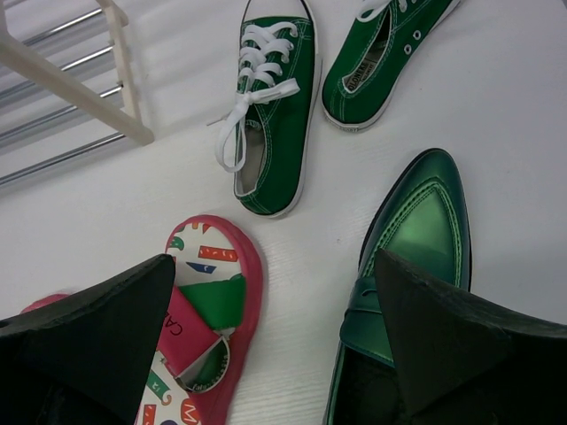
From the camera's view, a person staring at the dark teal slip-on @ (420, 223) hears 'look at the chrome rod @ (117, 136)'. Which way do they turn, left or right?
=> Left.
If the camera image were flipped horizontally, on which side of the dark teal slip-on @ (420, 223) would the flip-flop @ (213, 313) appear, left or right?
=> Right.
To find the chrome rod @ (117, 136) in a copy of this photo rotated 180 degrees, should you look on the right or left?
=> Right.
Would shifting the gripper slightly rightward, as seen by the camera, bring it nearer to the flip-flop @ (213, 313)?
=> No.
